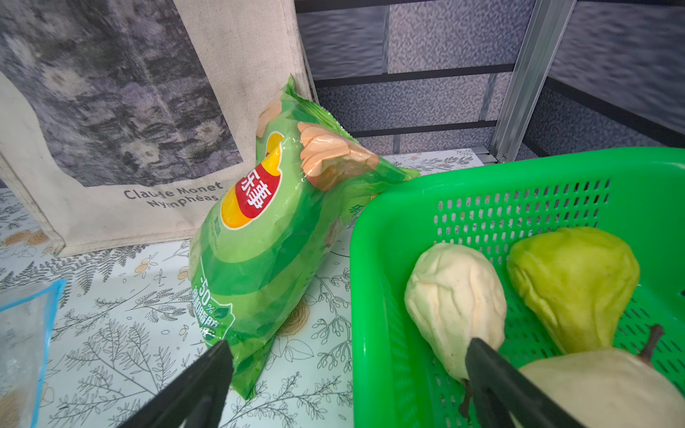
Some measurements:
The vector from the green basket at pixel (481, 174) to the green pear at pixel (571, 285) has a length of 85 millimeters.
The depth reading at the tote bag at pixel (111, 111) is 203 millimeters.
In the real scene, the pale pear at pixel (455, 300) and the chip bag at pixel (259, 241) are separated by 125 millimeters, point to point.
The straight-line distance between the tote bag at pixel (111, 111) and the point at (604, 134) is 508 millimeters.
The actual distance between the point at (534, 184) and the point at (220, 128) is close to 283 millimeters.
